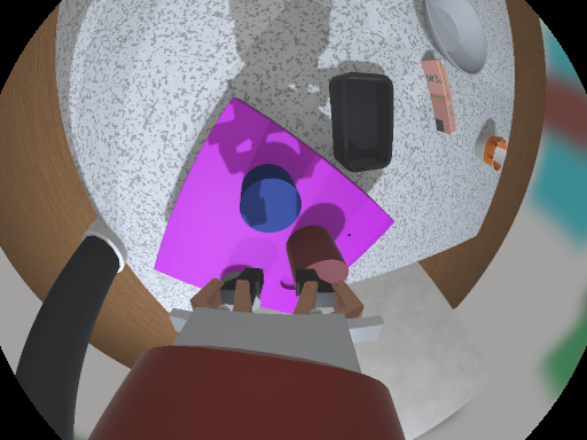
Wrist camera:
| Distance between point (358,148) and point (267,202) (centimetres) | 14.8 |
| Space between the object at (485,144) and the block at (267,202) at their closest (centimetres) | 25.2 |
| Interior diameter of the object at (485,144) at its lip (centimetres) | 6.3 |
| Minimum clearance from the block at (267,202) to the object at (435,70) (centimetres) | 15.3 |
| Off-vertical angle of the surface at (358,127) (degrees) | 90 |
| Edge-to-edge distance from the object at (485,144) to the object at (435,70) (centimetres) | 11.1 |
